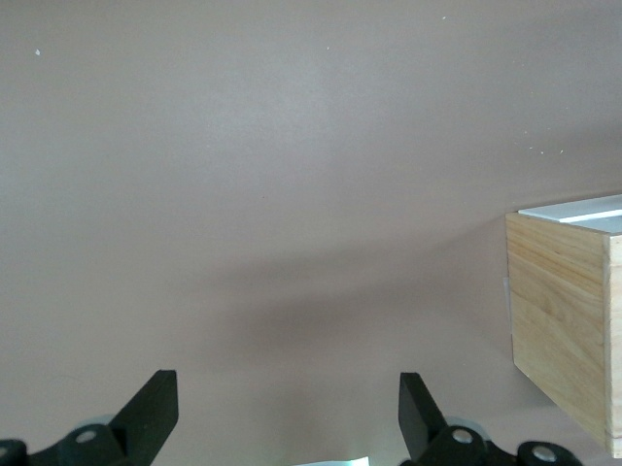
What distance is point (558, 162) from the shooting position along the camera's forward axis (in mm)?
555

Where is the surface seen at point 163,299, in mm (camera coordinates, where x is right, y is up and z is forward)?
(-232, -96, 580)

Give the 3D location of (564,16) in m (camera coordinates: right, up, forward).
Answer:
(0.346, 0.305, 0.517)

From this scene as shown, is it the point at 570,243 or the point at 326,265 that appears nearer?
the point at 570,243

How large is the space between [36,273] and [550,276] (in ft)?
2.404

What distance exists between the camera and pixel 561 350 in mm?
483

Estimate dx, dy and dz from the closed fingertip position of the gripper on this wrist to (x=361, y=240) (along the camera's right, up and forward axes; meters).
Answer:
(0.081, 0.058, 0.405)

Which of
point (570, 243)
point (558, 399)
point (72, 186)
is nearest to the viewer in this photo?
point (570, 243)

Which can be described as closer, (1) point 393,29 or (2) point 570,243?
(2) point 570,243

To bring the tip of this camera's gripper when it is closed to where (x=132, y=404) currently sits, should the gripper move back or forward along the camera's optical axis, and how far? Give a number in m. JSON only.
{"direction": "back", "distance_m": 0.043}

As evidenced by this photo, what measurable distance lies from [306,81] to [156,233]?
1.021 feet

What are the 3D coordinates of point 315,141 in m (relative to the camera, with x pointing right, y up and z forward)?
(0.002, 0.138, 0.541)

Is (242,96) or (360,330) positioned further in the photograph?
(360,330)

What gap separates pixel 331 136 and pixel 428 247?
22.0 cm

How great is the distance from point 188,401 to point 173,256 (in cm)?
24.3

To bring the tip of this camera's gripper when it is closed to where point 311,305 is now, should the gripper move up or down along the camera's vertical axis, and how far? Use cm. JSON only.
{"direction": "down", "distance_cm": 4.4}

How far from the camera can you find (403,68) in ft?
1.722

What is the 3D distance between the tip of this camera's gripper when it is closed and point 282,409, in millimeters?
507

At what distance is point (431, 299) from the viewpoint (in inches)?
23.21

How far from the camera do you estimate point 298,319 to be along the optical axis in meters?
0.591

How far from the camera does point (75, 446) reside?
0.100 metres

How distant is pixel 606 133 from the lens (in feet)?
1.803

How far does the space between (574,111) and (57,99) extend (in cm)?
73.8

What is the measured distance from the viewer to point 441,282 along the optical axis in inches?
23.02

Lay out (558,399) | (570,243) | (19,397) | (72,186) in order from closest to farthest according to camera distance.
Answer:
(570,243) → (558,399) → (72,186) → (19,397)

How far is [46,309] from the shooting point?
22.78 inches
